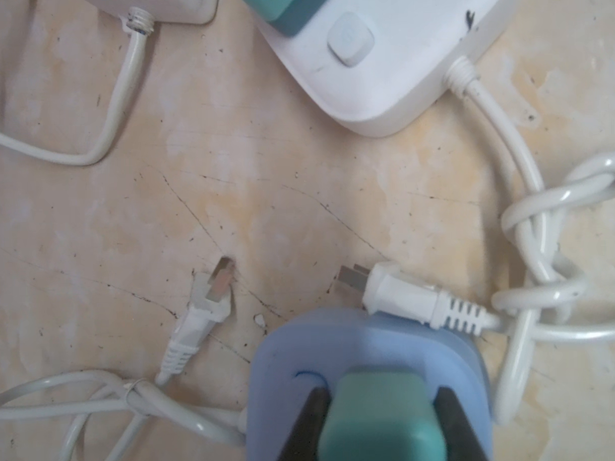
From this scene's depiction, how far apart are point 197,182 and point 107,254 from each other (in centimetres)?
8.0

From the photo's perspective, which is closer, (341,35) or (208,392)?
(341,35)

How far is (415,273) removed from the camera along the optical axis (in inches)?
5.74

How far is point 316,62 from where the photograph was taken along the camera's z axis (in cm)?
13.4

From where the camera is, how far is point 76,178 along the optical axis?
0.840 feet

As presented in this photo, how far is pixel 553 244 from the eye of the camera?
101mm

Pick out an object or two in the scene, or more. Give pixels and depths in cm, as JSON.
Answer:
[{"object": "white strip", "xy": [414, 48], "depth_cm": 11.5}, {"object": "tabletop", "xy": [205, 204], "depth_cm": 20.4}, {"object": "blue socket", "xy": [363, 351], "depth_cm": 12.5}]

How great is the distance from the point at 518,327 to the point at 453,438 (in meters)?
0.053

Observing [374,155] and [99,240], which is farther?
[99,240]

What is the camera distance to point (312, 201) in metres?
0.171

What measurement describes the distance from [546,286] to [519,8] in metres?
0.107

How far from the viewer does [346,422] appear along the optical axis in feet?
0.233

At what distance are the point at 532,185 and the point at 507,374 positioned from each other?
6.2 cm

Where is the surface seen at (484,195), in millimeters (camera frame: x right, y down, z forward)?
(74, -14, 130)

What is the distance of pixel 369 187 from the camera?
0.511ft

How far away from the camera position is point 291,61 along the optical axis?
0.461 feet

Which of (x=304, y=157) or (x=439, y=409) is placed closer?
(x=439, y=409)

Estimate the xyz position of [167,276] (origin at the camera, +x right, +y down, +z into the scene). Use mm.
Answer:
(-76, 24, 219)
